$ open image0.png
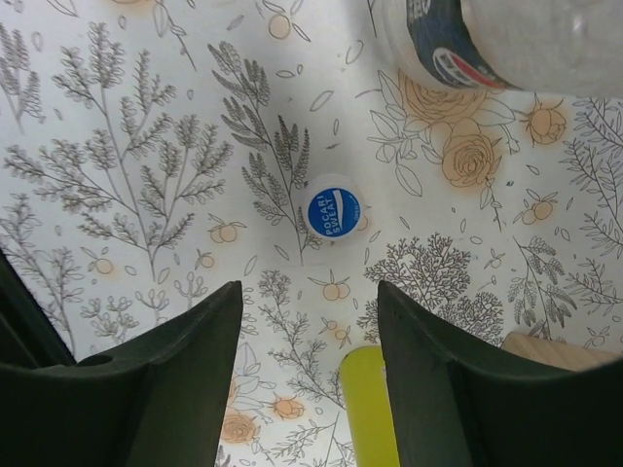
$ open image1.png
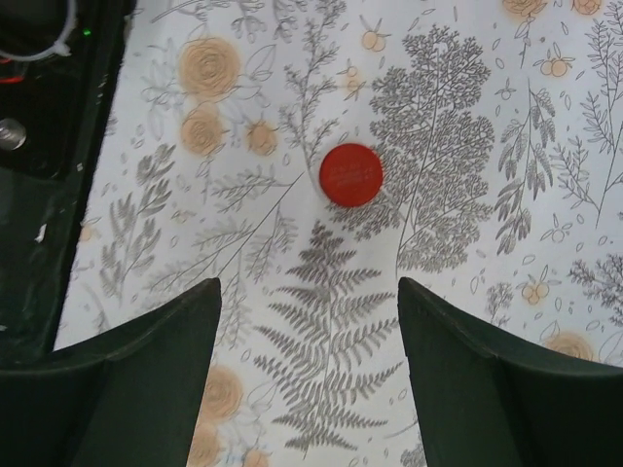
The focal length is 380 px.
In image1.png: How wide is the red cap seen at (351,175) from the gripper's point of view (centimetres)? 4.0
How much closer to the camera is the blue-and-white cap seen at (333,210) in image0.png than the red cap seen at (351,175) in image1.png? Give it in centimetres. 5.6
